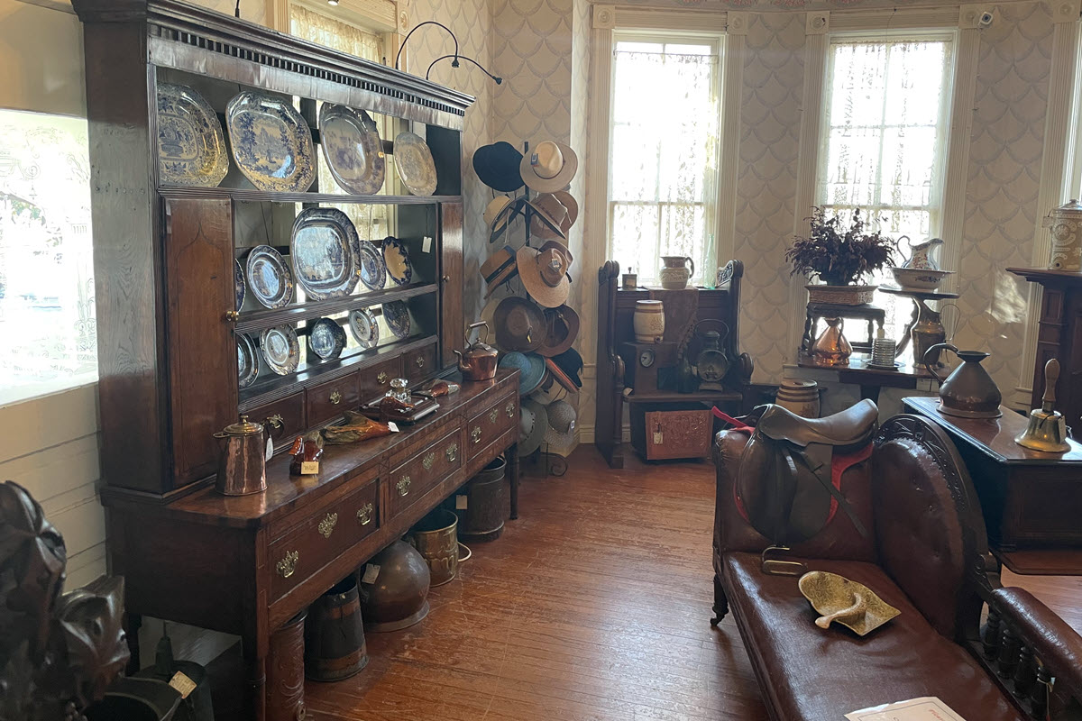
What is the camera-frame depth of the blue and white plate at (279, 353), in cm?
330.7
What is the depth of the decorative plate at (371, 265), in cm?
384.4
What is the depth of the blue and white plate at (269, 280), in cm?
316.4
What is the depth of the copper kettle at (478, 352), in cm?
431.6
